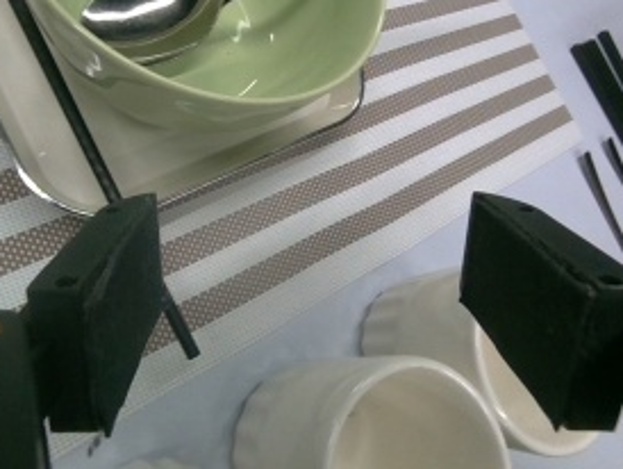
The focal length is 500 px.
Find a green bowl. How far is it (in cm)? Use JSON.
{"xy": [292, 42], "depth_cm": 20.4}
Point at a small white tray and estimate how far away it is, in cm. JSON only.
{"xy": [164, 162], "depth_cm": 19.1}
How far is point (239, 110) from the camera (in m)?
0.14
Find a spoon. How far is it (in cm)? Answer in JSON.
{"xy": [151, 19], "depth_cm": 17.4}
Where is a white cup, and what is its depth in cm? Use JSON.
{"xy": [385, 413], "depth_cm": 17.5}
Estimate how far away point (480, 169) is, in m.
0.27
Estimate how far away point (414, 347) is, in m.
0.17
